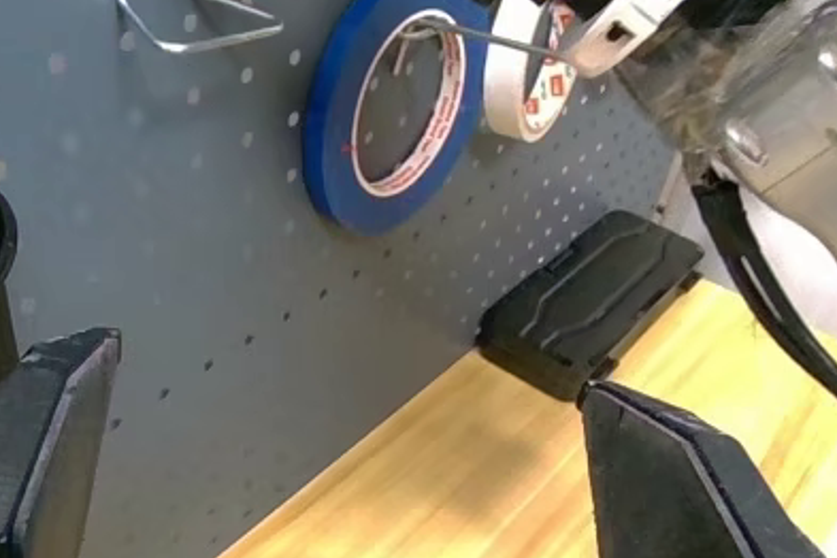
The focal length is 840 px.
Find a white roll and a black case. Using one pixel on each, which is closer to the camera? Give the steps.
White roll: pixel (522, 113), depth ≈ 41.2 cm
Black case: pixel (565, 326), depth ≈ 52.3 cm
Comparison: 41.2 < 52.3
Answer: white roll
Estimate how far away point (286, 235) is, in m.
0.341
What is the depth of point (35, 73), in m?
0.234
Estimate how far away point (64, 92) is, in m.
0.243
